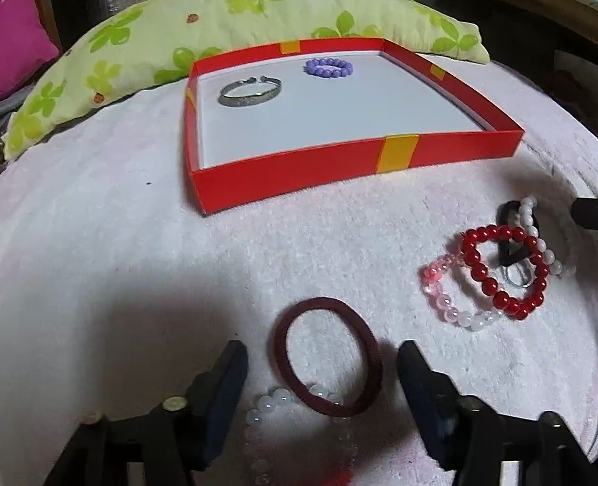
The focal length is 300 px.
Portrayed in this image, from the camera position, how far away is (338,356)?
0.401ft

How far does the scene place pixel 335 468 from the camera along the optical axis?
9.4cm

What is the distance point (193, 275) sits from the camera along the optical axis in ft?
0.49

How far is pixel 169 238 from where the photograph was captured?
0.547 ft

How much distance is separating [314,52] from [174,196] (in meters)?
0.29

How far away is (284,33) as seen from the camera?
0.35m

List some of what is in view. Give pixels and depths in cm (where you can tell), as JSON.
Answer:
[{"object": "pink bead bracelet", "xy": [453, 306]}, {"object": "red box", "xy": [354, 166], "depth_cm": 17.8}, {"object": "green floral pillow", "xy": [233, 21]}, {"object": "purple bead bracelet", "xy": [327, 68]}, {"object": "pink blanket", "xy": [79, 277], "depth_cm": 15.2}, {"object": "maroon hair tie", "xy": [327, 364]}]

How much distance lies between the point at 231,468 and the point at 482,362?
125 millimetres

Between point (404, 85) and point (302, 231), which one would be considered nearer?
point (302, 231)

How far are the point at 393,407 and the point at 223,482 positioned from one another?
0.08m

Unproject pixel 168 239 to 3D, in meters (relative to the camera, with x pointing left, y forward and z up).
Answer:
(0.079, 0.167, 0.003)

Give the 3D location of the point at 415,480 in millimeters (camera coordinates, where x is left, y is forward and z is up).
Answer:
(-48, 88, -100)

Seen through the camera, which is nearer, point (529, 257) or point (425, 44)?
point (529, 257)

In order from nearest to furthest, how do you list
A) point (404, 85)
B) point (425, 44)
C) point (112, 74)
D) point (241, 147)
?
point (241, 147)
point (404, 85)
point (112, 74)
point (425, 44)

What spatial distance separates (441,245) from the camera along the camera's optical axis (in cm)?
15.3

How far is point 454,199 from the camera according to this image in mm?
175

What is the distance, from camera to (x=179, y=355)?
0.408 ft

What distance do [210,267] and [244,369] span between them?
0.06 metres
